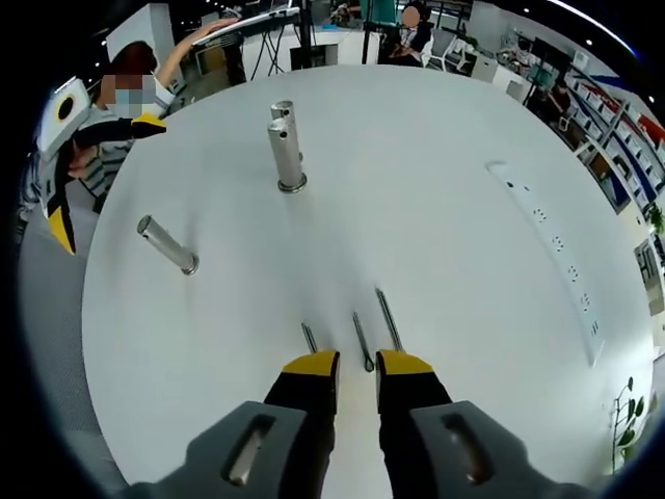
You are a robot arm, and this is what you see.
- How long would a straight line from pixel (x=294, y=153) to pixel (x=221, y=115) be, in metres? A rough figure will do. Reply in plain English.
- In the real scene, pixel (x=294, y=153) and pixel (x=221, y=115) are separated by 0.25 metres, point to point.
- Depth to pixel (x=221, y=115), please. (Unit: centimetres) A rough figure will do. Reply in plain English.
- Pixel (x=221, y=115) has a depth from the camera of 26 centimetres.
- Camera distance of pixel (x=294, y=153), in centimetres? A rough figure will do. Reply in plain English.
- The camera is separated from pixel (x=294, y=153) by 15 centimetres.
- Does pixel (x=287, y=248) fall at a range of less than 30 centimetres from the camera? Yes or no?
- Yes
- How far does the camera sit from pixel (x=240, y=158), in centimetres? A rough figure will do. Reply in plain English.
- The range from the camera to pixel (x=240, y=158) is 21 centimetres.
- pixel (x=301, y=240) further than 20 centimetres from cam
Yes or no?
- No
